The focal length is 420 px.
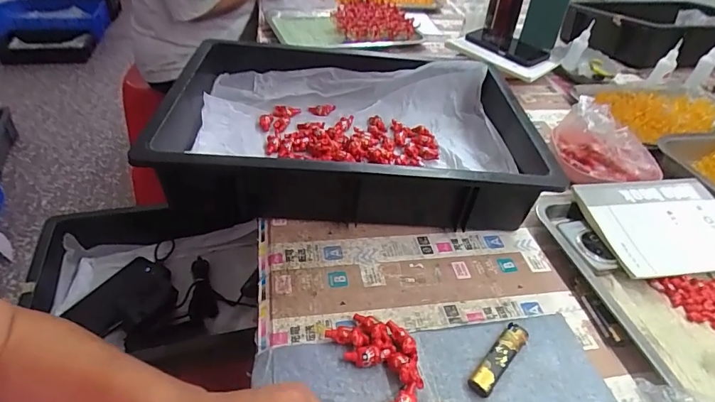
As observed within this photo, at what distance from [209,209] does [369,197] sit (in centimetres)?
20.0

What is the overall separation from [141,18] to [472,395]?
4.239ft

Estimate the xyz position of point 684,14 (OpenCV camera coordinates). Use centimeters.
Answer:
(86.6, -49.5, 112.3)

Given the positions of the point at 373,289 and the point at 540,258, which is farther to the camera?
the point at 540,258

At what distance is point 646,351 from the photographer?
378 millimetres

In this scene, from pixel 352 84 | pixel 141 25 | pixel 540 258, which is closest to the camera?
pixel 540 258

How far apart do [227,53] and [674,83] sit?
869 mm

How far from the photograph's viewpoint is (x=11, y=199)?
60.03 inches

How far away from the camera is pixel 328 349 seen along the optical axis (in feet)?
1.229

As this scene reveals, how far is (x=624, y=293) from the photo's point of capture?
1.494ft

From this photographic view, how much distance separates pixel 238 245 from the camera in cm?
78.2

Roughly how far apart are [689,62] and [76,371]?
1.103 metres

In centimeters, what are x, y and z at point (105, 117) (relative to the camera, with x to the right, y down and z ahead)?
(-118.2, -39.2, 198.6)

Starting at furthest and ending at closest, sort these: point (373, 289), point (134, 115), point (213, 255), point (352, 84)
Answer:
point (134, 115)
point (213, 255)
point (352, 84)
point (373, 289)

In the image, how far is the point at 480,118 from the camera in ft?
2.184

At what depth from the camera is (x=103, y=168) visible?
1.721 m

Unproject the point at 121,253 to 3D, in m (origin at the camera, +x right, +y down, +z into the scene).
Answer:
(-0.422, 0.095, 0.756)

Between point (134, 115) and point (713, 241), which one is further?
point (134, 115)

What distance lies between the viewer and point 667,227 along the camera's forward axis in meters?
0.501

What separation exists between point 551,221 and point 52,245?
775 millimetres

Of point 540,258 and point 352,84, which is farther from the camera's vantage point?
point 352,84

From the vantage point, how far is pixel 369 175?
0.434m

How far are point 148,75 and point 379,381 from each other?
1.186 m
